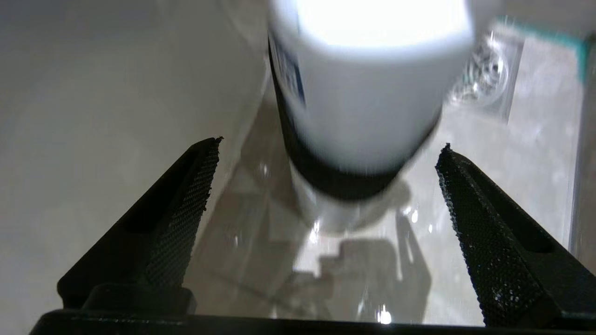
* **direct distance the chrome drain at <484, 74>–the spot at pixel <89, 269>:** 0.379 m
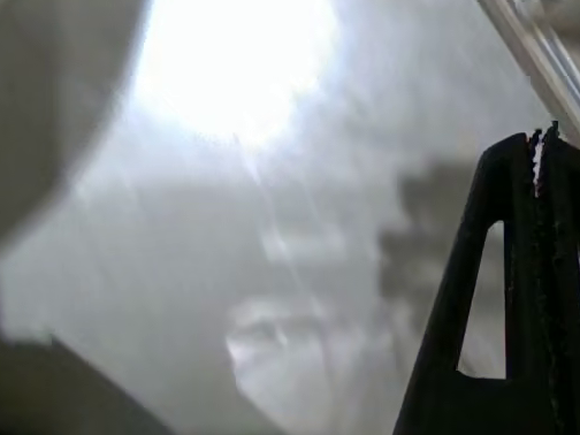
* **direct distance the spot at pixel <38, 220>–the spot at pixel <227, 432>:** 0.229 m
